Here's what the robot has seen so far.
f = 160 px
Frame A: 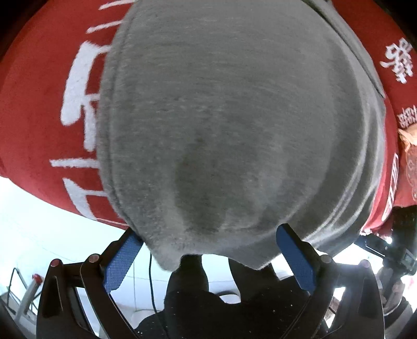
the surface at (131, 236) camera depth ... 88 mm
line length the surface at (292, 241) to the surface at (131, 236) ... 99 mm
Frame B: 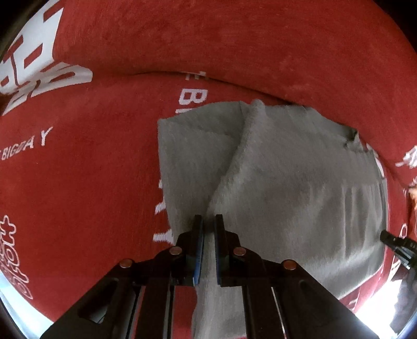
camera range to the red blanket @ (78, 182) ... 140 mm
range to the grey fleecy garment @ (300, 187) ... 162 mm
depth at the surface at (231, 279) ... 66 mm
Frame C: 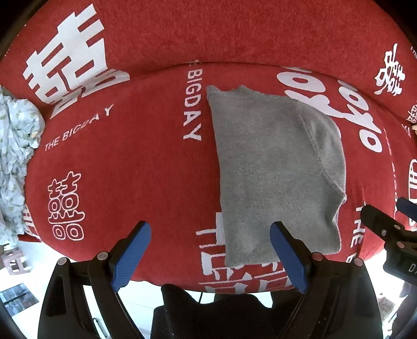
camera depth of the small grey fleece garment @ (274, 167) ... 216 mm
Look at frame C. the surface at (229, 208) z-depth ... 219 mm
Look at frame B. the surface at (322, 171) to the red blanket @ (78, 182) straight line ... 299 mm
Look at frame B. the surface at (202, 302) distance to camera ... 122 mm
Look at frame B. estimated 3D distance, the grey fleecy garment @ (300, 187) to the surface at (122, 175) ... 194 mm
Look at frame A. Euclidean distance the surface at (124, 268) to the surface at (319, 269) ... 109 mm
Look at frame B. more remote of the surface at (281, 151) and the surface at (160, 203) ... the surface at (281, 151)
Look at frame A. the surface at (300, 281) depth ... 66 mm
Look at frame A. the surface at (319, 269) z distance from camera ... 57 mm
